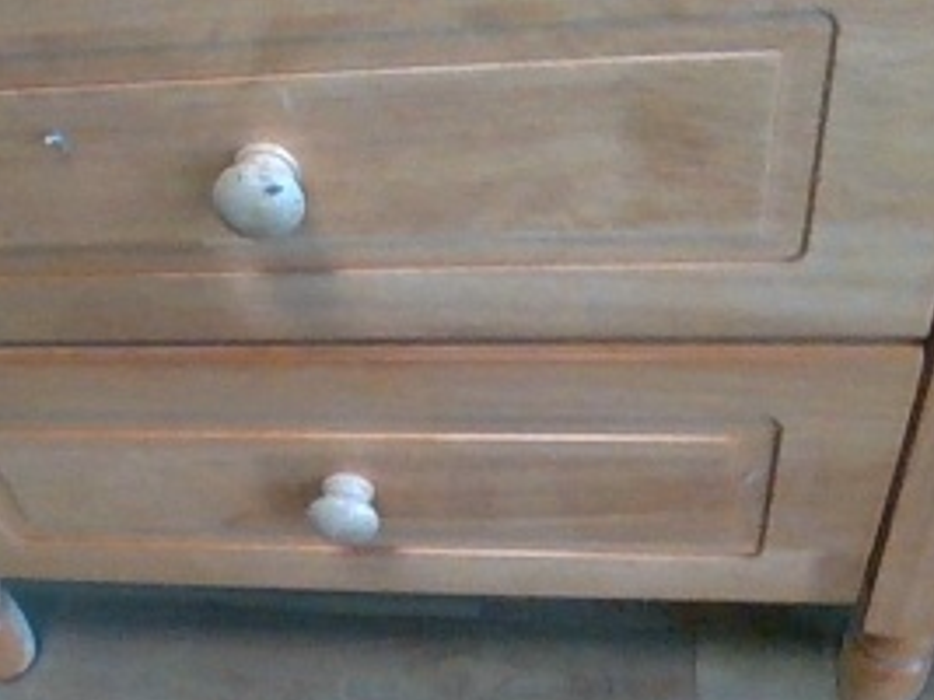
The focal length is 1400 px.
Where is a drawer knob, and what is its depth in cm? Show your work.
Location: (257, 194)
Endpoints: (258, 145), (258, 236)
Size in the image = 236 − 145 = 91 px
True size ≈ 2.4 cm
Depth = focal length × true size / size in the image = 1400 × 2.4 / 91 = 36.9 cm
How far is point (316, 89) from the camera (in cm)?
35.7
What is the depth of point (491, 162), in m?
0.369
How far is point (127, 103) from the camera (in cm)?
37.0
